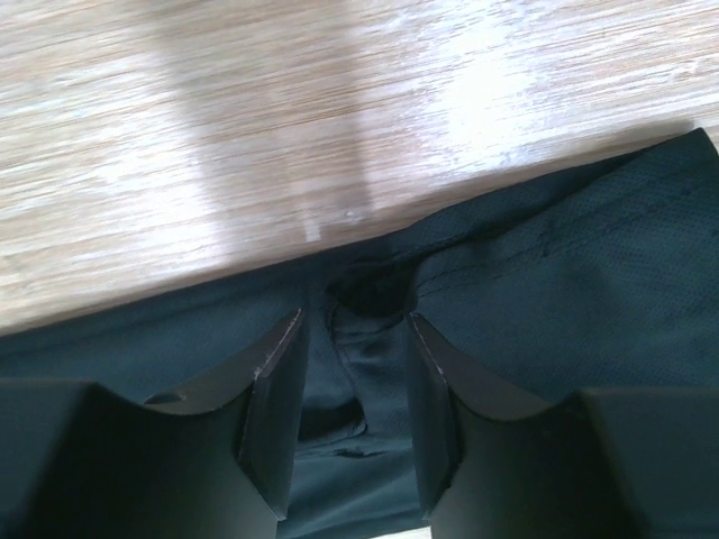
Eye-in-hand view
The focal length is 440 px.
Query: What's the distance between the point at <391, 70> and the point at <567, 226>?
1. 0.074 metres 2. 0.039 metres
Result: 1. 0.074 metres
Query: Let me know the depth of the point at <320, 229>.
1. 0.100 metres 2. 0.235 metres 3. 0.065 metres 4. 0.153 metres
Result: 4. 0.153 metres
Query: What is the depth value of the point at <391, 70>?
1. 0.070 metres 2. 0.124 metres
Result: 2. 0.124 metres
Query: Which of the point at <567, 226> and the point at <248, 416> is at the greater distance from the camera?
1. the point at <567, 226> 2. the point at <248, 416>
Result: 1. the point at <567, 226>
Query: Checking: how far is the point at <487, 359> from my camera right now?
1. 0.335 metres 2. 0.167 metres 3. 0.673 metres
Result: 2. 0.167 metres
